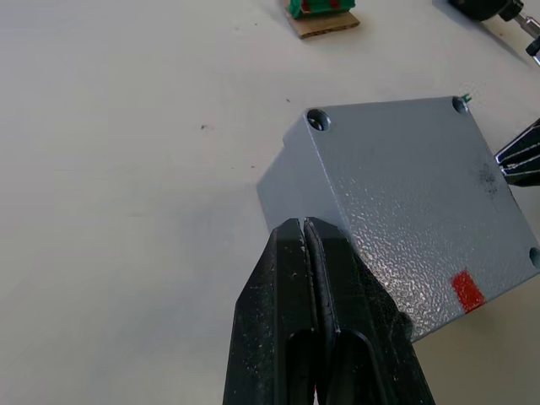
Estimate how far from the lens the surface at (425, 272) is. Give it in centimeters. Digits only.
9.4
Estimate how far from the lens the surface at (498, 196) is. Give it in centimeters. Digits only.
11.4
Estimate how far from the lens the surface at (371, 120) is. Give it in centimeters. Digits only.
10.7
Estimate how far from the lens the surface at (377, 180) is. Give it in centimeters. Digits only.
9.9
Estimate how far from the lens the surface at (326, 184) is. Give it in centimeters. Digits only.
9.5
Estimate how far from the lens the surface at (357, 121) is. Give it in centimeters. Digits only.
10.5
